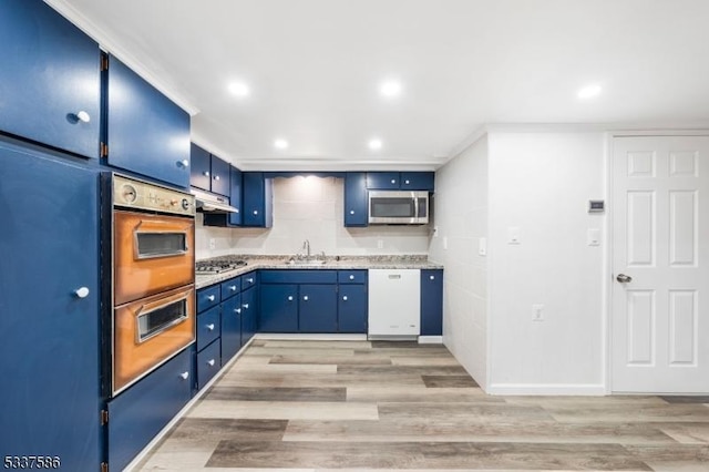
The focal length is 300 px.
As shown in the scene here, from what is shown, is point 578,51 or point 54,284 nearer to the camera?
point 54,284

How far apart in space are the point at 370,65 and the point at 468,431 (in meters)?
2.36

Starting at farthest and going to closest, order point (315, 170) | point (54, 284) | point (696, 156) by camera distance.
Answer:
point (315, 170), point (696, 156), point (54, 284)

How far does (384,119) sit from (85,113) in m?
1.84

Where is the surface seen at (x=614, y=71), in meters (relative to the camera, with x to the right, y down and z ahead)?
(1.46, -0.93, 1.69)

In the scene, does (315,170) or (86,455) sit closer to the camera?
(86,455)

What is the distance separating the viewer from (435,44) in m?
1.47

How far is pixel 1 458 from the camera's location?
3.40ft

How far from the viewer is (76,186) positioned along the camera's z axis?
4.28 feet

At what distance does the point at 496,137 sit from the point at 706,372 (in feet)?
8.41

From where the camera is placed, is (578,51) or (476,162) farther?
(476,162)

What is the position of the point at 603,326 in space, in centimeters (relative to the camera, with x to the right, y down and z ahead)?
(204, 74, 246)

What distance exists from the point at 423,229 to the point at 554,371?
230 cm

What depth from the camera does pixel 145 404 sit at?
5.58ft

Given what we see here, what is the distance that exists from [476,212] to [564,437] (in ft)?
5.65

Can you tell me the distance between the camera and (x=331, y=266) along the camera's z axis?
375cm

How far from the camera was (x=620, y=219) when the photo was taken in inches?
96.7

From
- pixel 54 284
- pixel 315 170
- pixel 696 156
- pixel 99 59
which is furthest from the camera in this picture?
pixel 315 170

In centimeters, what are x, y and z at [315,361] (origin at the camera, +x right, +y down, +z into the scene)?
(-41, 131, 313)

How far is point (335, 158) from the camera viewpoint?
368cm

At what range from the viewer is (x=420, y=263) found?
4027 millimetres

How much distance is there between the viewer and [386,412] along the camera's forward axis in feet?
7.26

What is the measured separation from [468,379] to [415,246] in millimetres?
1964
